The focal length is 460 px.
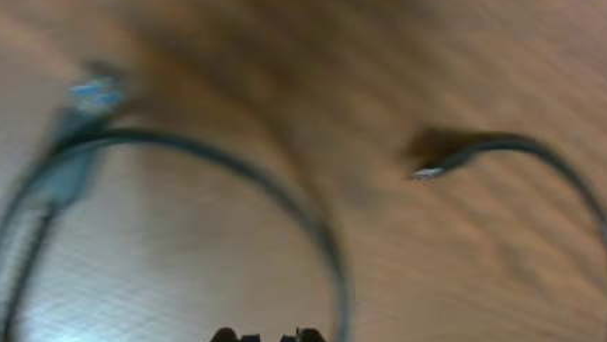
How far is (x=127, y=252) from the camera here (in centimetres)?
14.6

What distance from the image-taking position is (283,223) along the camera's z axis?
0.16 m

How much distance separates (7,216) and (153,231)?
4.4 centimetres

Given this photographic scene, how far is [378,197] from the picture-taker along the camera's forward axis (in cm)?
17.5

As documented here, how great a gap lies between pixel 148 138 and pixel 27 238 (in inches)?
1.92

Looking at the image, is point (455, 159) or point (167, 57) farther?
point (455, 159)

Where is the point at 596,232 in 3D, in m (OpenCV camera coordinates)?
(0.132, 0.028, 0.215)

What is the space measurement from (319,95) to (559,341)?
166 mm

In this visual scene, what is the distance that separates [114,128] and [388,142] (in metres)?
0.10

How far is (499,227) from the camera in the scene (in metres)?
0.20

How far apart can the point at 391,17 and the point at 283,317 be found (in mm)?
115

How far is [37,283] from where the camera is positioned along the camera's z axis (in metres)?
0.14

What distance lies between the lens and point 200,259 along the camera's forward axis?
15.5 cm

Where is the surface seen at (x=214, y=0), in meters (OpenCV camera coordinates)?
(-0.028, -0.054, 0.145)

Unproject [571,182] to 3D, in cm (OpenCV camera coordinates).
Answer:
(11.5, 0.5, 20.5)

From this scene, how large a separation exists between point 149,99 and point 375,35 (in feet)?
0.27

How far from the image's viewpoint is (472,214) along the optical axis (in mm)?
190

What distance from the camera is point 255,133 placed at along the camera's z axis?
15.5 cm

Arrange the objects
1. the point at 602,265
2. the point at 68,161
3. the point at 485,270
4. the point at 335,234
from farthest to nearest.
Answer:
1. the point at 602,265
2. the point at 485,270
3. the point at 335,234
4. the point at 68,161

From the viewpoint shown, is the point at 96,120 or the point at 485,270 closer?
the point at 96,120

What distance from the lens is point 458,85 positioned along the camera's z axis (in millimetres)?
179

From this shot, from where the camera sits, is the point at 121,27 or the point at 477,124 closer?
the point at 121,27

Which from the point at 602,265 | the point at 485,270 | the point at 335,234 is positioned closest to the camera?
the point at 335,234
